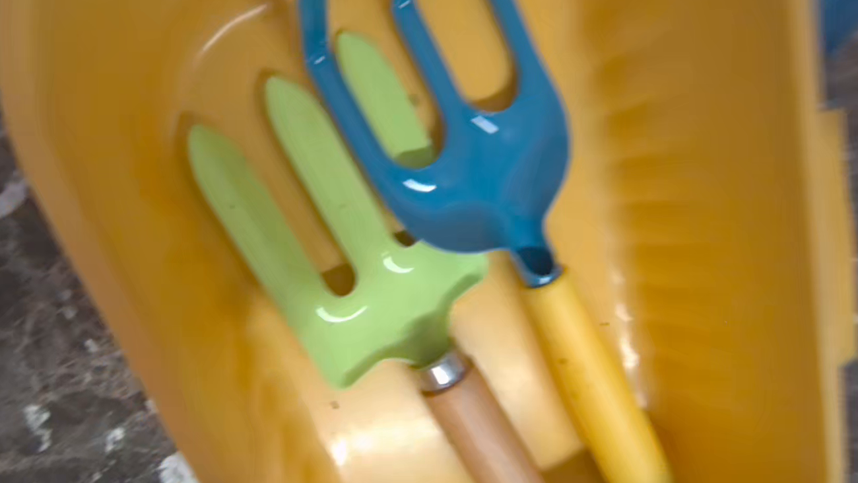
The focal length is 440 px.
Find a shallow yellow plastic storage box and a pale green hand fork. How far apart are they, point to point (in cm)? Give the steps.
Shallow yellow plastic storage box: pixel (311, 460), depth ≈ 15.4 cm
Pale green hand fork: pixel (391, 320), depth ≈ 15.1 cm
Gap in the image plane ≈ 5.3 cm
Depth gap = 15.4 − 15.1 = 0.3 cm
Total distance = √(gap in the image plane² + depth gap²) = √(5.3² + 0.3²) = 5.3 cm
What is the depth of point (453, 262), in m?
0.153
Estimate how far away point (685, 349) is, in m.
0.165
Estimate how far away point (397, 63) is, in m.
0.144
